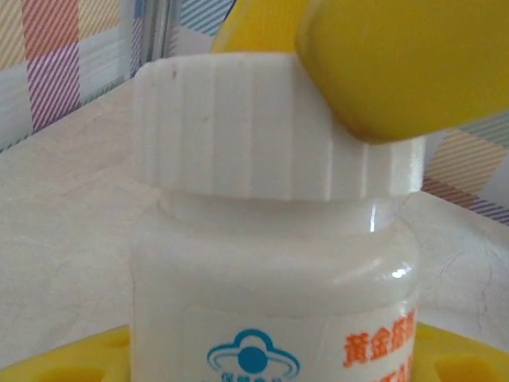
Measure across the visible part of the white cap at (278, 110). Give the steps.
Real size ~ 1.5 cm
Edge pixels: (276, 199), (280, 54)
Apparent size = sqrt((280 - 276)**2 + (199 - 54)**2) = 145 px
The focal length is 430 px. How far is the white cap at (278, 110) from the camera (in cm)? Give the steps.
Depth = focal length * real size / apparent size = 430 * 1.5 / 145 = 4.4 cm
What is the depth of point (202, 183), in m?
0.05
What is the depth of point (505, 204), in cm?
64.8
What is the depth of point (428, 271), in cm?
47.3
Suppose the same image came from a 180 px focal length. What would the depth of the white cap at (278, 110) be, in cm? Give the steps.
Depth = focal length * real size / apparent size = 180 * 1.5 / 145 = 1.9 cm
